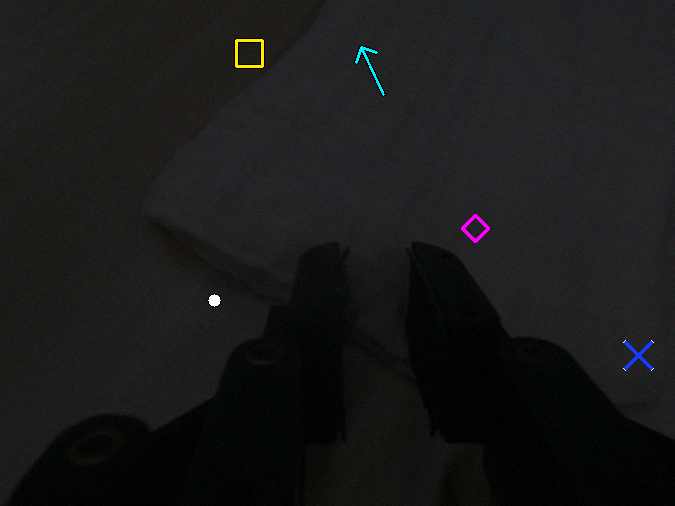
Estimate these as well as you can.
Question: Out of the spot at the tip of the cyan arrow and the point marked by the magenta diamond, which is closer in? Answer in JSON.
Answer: {"value": "point marked by the magenta diamond"}

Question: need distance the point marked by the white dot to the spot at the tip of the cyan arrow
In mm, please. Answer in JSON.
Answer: {"value_mm": 104}

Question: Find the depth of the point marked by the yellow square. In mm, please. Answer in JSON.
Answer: {"value_mm": 149}

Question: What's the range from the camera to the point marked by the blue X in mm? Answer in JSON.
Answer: {"value_mm": 129}

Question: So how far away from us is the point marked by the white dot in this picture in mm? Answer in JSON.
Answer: {"value_mm": 112}

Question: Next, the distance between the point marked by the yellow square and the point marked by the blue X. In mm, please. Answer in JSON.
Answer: {"value_mm": 149}

